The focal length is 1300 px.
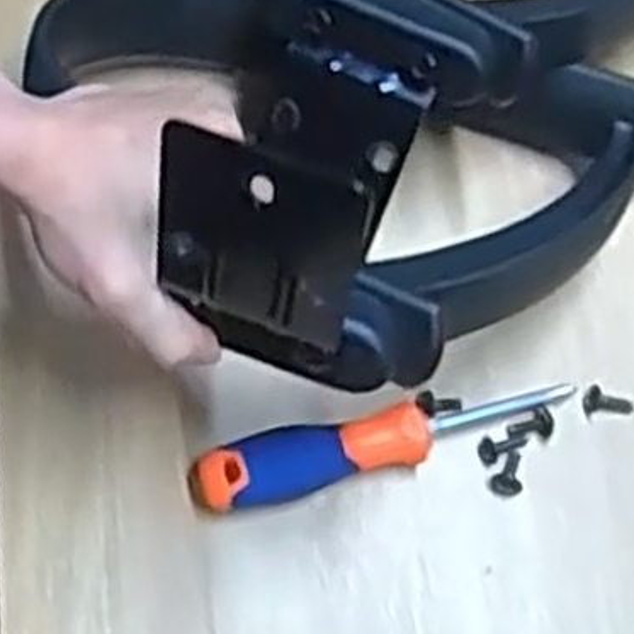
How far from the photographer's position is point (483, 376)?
65.0 cm

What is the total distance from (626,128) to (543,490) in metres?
0.183

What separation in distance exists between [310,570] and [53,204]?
21.9 centimetres

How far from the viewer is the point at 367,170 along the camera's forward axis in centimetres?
62.7

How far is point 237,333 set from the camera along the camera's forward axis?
506 millimetres

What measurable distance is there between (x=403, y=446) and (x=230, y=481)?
8.4 cm

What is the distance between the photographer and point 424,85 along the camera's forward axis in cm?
60.6

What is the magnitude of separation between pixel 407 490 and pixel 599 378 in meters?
0.111

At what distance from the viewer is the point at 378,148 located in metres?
0.622

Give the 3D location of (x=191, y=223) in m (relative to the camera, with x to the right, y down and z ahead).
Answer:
(-0.043, -0.032, 0.442)

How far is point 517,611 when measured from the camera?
2.006 ft

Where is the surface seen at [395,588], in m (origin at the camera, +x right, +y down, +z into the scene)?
(0.035, 0.123, 0.610)

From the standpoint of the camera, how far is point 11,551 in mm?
609

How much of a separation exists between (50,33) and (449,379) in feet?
0.846

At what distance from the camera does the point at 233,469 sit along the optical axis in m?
0.591

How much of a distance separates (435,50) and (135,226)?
0.190 m

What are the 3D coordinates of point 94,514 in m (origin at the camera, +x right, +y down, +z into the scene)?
(-0.105, 0.092, 0.612)

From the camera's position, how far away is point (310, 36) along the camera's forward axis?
609 mm
